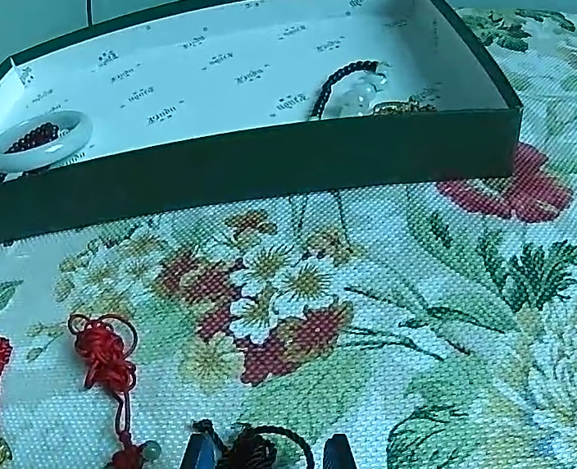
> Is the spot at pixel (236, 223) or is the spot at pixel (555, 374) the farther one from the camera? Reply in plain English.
It's the spot at pixel (236, 223).
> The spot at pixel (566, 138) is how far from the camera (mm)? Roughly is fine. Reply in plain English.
226 mm, roughly.
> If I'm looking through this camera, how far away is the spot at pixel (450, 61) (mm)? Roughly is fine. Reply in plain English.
That's 275 mm.
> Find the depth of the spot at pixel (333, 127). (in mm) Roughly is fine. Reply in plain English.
I'd say 192 mm.
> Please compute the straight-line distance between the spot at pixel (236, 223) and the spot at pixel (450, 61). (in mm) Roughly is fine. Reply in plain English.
Looks like 165 mm.
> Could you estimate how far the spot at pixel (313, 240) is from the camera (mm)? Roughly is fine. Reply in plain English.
The spot at pixel (313, 240) sits about 197 mm away.
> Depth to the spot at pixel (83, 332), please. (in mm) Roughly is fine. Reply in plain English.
I'd say 163 mm.
